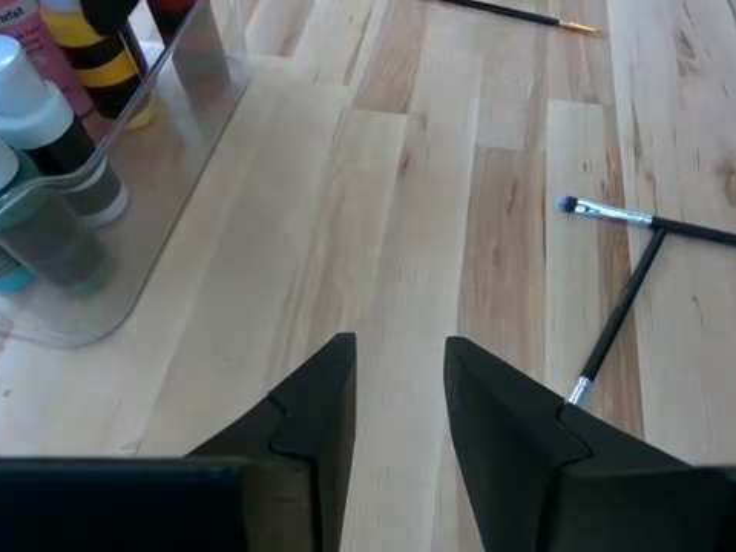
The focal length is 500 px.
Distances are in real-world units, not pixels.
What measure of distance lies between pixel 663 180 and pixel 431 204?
5.44 inches

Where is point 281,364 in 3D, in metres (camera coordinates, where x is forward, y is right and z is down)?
(0.239, -0.042, 0.042)

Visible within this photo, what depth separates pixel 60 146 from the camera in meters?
0.230

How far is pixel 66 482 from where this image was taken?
3.4cm

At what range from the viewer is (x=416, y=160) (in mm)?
304

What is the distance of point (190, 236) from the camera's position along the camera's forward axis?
27.7cm

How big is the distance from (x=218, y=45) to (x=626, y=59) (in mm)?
279

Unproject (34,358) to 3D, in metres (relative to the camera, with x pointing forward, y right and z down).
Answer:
(0.241, -0.165, 0.041)

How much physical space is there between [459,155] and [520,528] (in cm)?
26.1

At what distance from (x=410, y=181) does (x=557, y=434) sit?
244 mm

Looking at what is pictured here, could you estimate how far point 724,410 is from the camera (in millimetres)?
225

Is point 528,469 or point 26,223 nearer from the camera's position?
point 528,469

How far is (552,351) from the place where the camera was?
240mm

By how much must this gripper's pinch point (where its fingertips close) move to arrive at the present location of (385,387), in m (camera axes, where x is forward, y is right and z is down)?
(0.123, 0.000, 0.032)

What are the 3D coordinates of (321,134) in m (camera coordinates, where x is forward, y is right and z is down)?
(0.316, -0.030, -0.090)

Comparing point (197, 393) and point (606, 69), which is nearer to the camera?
point (197, 393)

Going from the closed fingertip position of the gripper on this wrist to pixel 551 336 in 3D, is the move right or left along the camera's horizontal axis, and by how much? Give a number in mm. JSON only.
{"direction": "right", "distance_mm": 81}

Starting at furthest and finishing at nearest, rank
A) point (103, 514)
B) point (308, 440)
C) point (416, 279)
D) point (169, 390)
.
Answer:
point (416, 279)
point (169, 390)
point (308, 440)
point (103, 514)

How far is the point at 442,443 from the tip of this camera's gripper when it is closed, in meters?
0.125

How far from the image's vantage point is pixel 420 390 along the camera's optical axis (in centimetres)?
23.2

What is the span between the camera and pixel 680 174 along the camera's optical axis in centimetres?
29.5

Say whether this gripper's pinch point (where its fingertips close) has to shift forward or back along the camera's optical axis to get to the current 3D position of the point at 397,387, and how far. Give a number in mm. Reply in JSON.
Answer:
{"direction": "forward", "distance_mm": 123}

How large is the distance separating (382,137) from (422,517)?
0.218 meters

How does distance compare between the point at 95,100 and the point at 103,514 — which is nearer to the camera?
the point at 103,514

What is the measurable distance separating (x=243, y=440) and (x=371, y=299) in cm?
19.5

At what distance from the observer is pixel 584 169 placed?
11.74 inches

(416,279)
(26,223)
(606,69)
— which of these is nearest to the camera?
(26,223)
